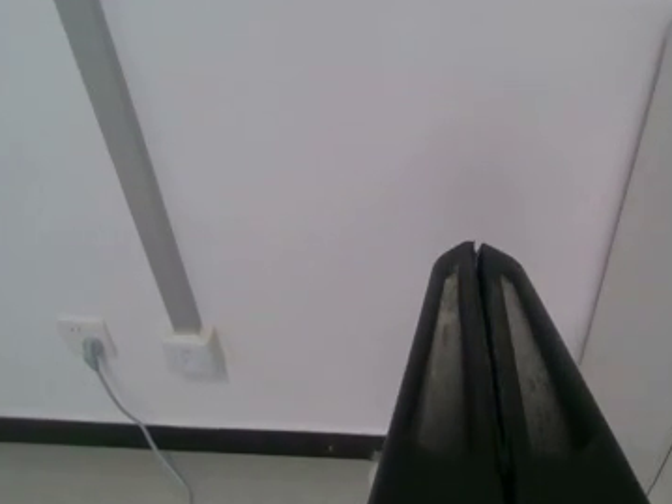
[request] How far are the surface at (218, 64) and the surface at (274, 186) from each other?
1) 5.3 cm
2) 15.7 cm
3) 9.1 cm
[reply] 2
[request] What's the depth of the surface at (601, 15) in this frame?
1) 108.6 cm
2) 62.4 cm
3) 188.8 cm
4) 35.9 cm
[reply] 2
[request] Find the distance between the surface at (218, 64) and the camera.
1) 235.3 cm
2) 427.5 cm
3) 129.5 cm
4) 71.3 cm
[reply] 4
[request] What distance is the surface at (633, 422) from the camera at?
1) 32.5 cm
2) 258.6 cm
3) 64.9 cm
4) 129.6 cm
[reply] 3
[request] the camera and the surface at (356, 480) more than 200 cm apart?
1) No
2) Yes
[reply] 1
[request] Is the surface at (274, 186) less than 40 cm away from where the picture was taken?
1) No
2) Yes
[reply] 1
